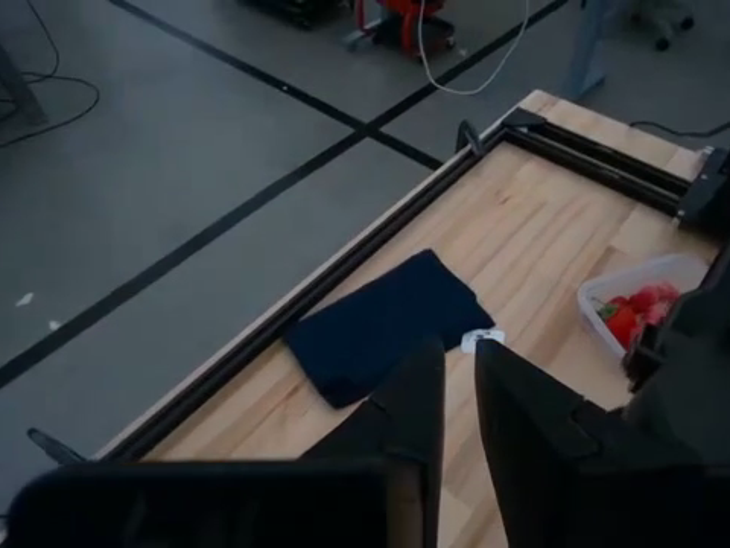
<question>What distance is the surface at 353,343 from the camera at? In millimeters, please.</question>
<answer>approximately 586 mm</answer>
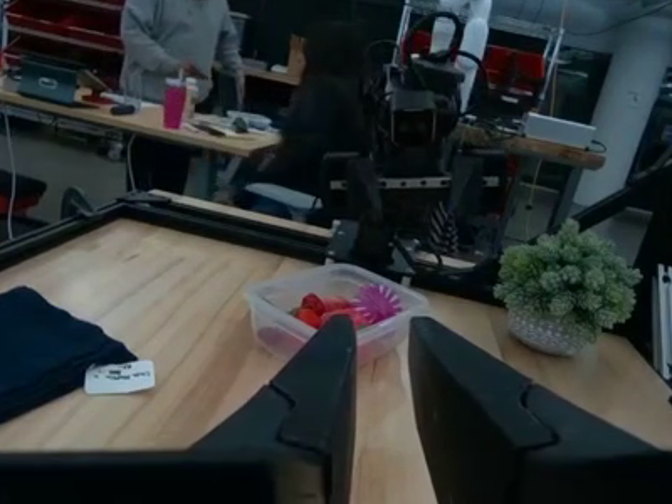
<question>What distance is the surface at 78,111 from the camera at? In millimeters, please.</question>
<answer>approximately 2108 mm</answer>
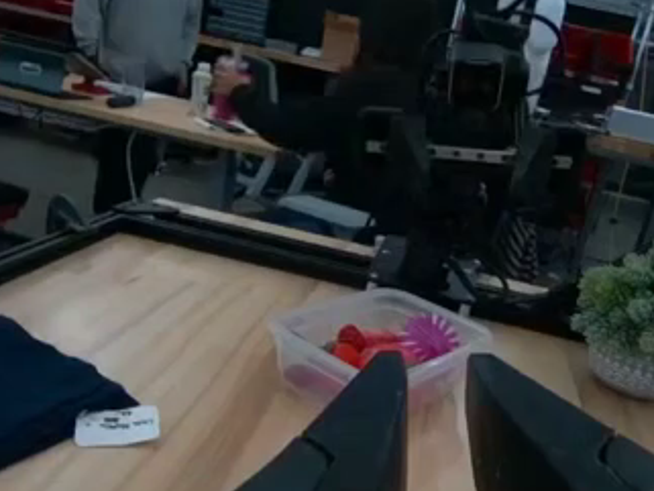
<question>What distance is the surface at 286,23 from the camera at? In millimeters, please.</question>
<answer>approximately 5542 mm</answer>
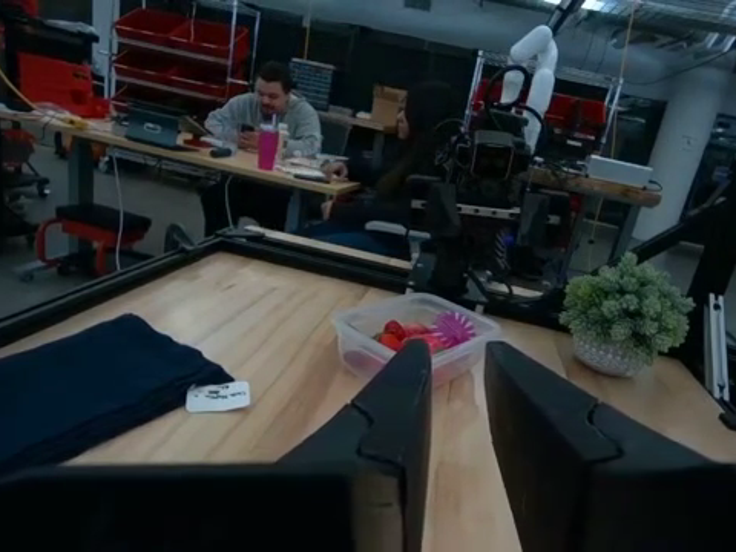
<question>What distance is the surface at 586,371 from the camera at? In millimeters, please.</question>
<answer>approximately 612 mm</answer>
